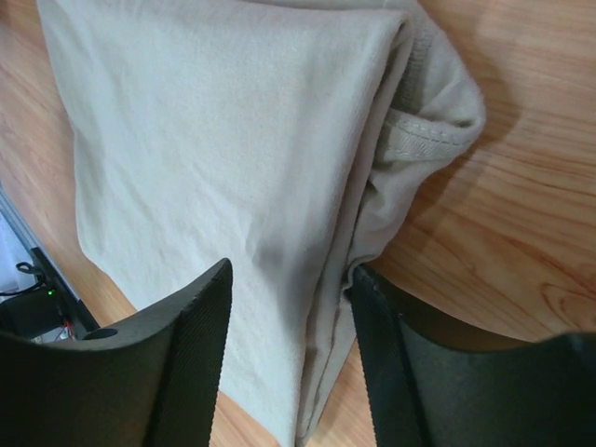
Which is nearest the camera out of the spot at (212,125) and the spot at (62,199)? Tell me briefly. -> Going with the spot at (212,125).
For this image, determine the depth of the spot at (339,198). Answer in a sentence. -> It's 10.8 centimetres away.
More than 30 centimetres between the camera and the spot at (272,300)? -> No.
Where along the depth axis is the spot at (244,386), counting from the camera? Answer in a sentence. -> Its depth is about 18.4 centimetres.
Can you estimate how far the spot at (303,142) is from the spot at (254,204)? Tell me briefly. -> About 3.9 centimetres.
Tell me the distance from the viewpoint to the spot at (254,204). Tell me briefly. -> Roughly 14.2 centimetres.
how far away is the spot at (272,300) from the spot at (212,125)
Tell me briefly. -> Close to 7.5 centimetres.
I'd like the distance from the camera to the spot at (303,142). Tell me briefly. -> Depth: 11.3 centimetres.
